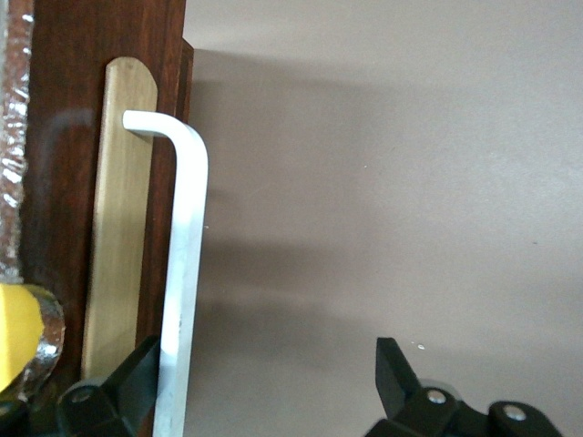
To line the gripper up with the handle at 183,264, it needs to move 31 mm to the left.
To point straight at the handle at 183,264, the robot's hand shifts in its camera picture up.
